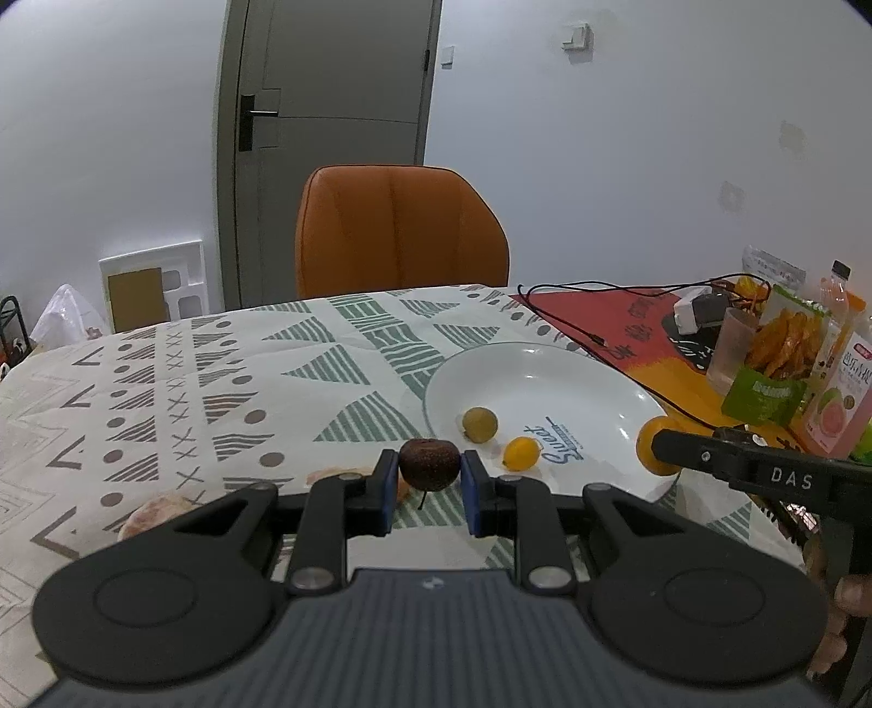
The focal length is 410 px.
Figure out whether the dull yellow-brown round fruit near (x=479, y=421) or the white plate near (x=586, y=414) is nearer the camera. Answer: dull yellow-brown round fruit
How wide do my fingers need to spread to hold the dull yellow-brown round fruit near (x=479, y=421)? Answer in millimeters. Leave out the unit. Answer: 26
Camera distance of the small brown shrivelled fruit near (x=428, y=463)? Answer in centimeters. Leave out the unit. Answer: 13.9
